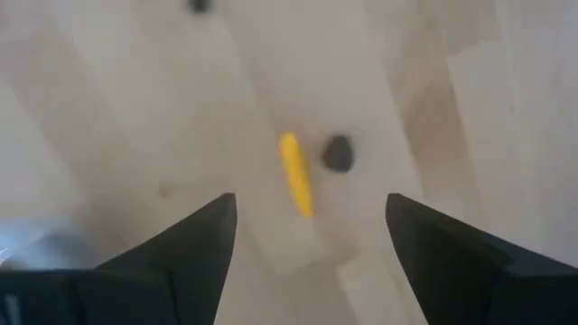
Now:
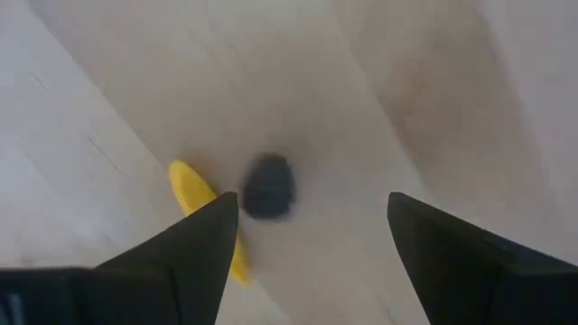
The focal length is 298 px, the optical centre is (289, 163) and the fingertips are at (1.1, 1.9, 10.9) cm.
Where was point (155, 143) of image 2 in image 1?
[277, 120]
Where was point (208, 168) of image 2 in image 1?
[304, 138]
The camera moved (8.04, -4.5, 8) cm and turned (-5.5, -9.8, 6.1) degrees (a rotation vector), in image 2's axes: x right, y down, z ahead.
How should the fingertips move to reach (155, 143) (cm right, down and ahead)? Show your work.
In image 1: (277, 120)
Lens distortion: small
Corrected for the turn = (277, 120) rotated by (5.5, 9.8, -6.1) degrees = (322, 89)
Parallax in x = 322 − 155 = 167 px
Pixels from centre = 322 − 289 = 33 px
Depth = (focal length × move right − pixels from centre × move ahead) ÷ parallax = (298 × 8.04 − 33 × 8) ÷ 167 = (2395.92 − 264) ÷ 167 = 2131.92 ÷ 167 = 12.8 cm
Right of the camera = (x − centre x) × depth ÷ focal length = (155 − 289) × 12.8 ÷ 298 = -5.8 cm
Down from the camera = (y − centre y) × depth ÷ focal length = (143 − 163) × 12.8 ÷ 298 = -0.9 cm
From the fingertips = (right, down, depth) − fingertips = (-5.8, -0.9, 12.8) − (1.1, 1.9, 10.9) = (-6.9, -2.8, 1.9) cm
If I closed now, would that point be between the fingertips? no
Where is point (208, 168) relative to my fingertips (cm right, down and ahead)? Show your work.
In image 1: (304, 138)
Lens distortion: small
Corrected for the turn = (304, 138) rotated by (5.5, 9.8, -6.1) degrees = (352, 104)
Parallax in x = 352 − 208 = 144 px
Pixels from centre = 352 − 289 = 63 px
Depth = (focal length × move right − pixels from centre × move ahead) ÷ parallax = (298 × 8.04 − 63 × 8) ÷ 144 = (2395.92 − 504) ÷ 144 = 1891.92 ÷ 144 = 13.1 cm
Right of the camera = (x − centre x) × depth ÷ focal length = (208 − 289) × 13.1 ÷ 298 = -3.6 cm
Down from the camera = (y − centre y) × depth ÷ focal length = (168 − 163) × 13.1 ÷ 298 = 0.2 cm
From the fingertips = (right, down, depth) − fingertips = (-3.6, 0.2, 13.1) − (1.1, 1.9, 10.9) = (-4.7, -1.7, 2.2) cm
If I closed now, would that point be between the fingertips? no
